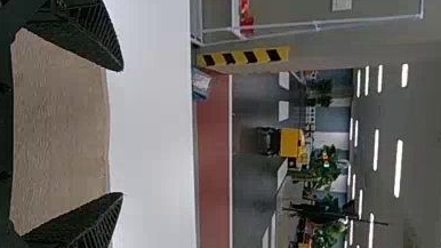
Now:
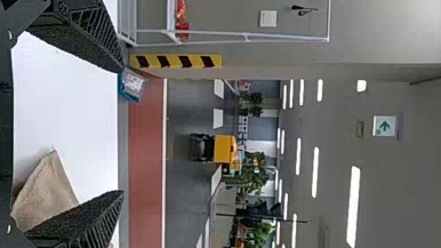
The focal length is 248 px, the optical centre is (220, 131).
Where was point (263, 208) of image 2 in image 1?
[334, 205]
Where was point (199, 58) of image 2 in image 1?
[265, 53]
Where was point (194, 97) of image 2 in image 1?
[259, 91]
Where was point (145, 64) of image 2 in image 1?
[211, 63]
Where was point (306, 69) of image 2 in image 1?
[387, 52]
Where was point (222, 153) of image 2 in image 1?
[289, 147]
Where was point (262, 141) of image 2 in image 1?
[331, 132]
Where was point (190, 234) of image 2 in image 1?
[257, 227]
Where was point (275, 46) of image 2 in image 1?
[351, 31]
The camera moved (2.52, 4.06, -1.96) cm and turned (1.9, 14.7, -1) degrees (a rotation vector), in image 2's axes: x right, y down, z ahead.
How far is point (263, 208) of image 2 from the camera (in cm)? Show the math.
Match in image 1: (334, 205)
Lens distortion: small
Without the rotation = (334, 205) rotated by (-1.9, -14.7, 1) degrees = (263, 209)
Disparity in y = 209 - 208 = 1 px, too small to triangulate
Depth by eye ~ 664.5 cm
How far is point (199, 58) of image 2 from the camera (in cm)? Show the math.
Match in image 1: (265, 53)
Lens distortion: small
Without the rotation = (265, 53) rotated by (-1.9, -14.7, 1) degrees = (202, 63)
Disparity in y = 63 - 58 = 5 px, too small to triangulate
Depth by eye ~ 204.5 cm
